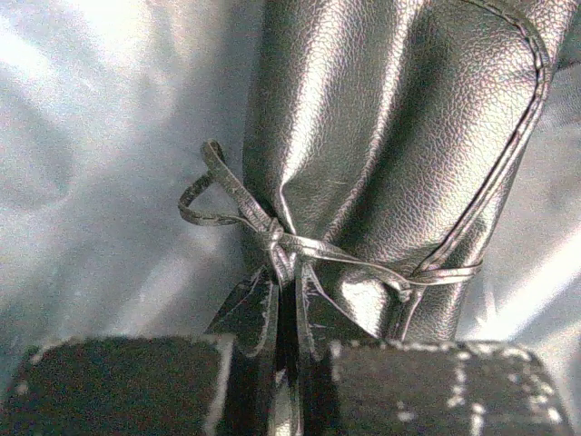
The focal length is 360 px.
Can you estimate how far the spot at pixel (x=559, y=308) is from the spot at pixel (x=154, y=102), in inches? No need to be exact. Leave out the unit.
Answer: 9
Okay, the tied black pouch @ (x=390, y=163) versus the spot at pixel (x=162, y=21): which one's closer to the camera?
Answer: tied black pouch @ (x=390, y=163)
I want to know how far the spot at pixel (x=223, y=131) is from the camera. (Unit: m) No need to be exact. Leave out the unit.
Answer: 0.17
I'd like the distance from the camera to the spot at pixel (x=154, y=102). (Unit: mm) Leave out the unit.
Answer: 175
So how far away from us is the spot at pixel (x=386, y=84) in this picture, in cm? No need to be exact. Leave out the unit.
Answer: 13
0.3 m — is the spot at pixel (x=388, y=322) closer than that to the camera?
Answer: Yes
